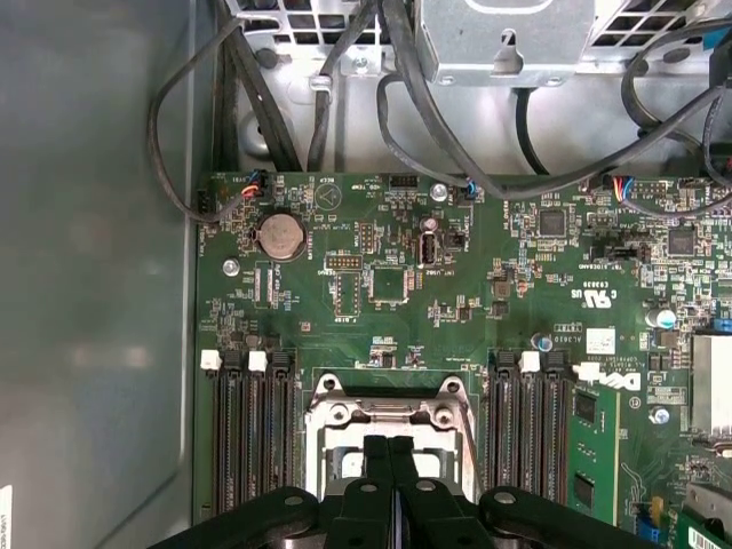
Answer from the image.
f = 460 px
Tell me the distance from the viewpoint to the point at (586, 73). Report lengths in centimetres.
22.2 centimetres.
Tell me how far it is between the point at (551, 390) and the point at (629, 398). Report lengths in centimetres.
3.8 centimetres.
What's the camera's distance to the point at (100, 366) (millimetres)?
142 millimetres.
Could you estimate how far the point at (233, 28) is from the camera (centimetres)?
19.6 centimetres.
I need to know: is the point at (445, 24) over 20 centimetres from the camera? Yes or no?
No.
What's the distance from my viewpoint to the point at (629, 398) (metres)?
0.203 metres.
